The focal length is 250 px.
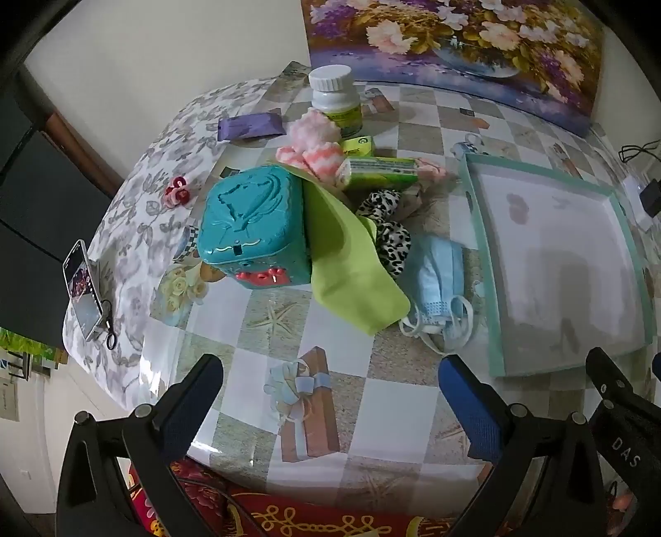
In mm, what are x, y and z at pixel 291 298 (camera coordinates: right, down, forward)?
(-35, 14, 235)

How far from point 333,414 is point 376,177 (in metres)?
0.20

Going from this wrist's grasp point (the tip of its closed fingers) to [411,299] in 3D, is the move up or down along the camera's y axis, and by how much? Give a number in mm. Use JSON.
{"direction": "up", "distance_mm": 22}

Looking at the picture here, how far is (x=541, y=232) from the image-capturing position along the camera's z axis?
8.22 inches

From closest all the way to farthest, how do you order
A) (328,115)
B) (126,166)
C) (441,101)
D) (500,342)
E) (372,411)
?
(500,342) → (372,411) → (328,115) → (441,101) → (126,166)

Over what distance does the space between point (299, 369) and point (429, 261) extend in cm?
14.5

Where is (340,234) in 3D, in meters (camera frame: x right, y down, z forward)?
(0.008, -0.038, 0.193)

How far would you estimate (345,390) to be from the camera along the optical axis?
0.20m

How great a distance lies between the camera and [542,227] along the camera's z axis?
0.21m

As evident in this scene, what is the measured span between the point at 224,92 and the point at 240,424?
0.68m

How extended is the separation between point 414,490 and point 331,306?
176 millimetres

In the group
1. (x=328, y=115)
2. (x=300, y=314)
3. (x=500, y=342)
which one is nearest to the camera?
(x=500, y=342)

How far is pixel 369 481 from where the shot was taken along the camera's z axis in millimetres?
159

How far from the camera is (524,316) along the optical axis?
186 millimetres

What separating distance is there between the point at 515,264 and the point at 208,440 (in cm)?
35.0

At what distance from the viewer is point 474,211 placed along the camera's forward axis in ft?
0.71

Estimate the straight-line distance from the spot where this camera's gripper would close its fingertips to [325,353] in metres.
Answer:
0.09

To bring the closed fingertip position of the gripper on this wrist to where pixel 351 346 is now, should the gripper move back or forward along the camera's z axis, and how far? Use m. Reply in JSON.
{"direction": "forward", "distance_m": 0.080}

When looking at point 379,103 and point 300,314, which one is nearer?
point 300,314

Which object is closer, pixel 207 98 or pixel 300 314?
pixel 300 314

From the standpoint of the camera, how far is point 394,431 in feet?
0.57

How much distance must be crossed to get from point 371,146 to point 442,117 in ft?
0.55

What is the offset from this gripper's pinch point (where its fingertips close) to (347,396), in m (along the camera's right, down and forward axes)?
(0.015, 0.058, 0.064)

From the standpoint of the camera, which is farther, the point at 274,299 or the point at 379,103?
the point at 379,103

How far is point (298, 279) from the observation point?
225 millimetres

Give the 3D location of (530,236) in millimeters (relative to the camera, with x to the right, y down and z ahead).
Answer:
(220, -52, 210)

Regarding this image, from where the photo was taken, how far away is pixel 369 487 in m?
0.16
